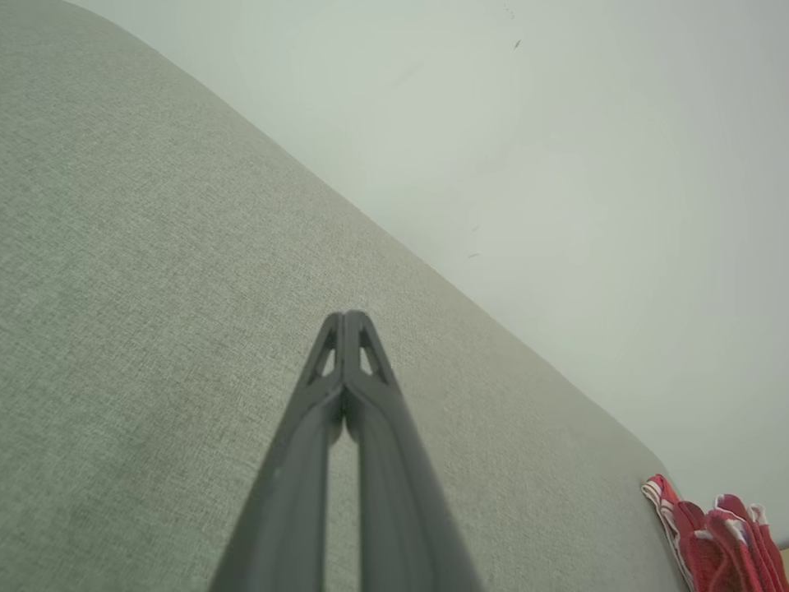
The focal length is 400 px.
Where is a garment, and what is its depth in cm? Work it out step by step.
Position in the image: (717, 534)
Endpoints: (675, 556), (764, 514)
Apparent span = √((764 - 675)² + (556 - 514)²) = 98 px
Physical span ≈ 9.2 cm
Distance = focal length × physical span / apparent span = 400 × 9.2 / 98 = 37.6 cm
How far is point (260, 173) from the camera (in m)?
0.34
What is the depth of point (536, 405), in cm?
39.6
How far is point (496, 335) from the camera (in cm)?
46.0
